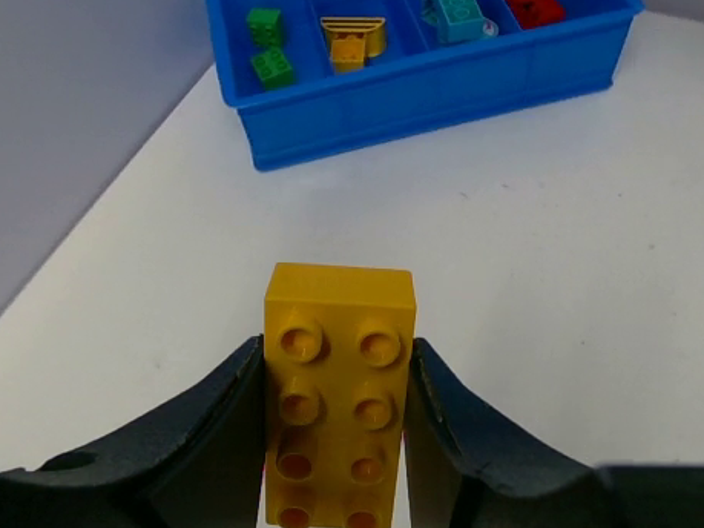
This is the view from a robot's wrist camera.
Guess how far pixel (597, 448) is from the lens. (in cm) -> Close to 38.4 centimetres.
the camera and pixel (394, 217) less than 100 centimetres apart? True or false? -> True
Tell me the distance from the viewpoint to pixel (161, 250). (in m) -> 0.502 metres from the camera.
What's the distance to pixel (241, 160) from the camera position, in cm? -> 54.6 centimetres from the camera.
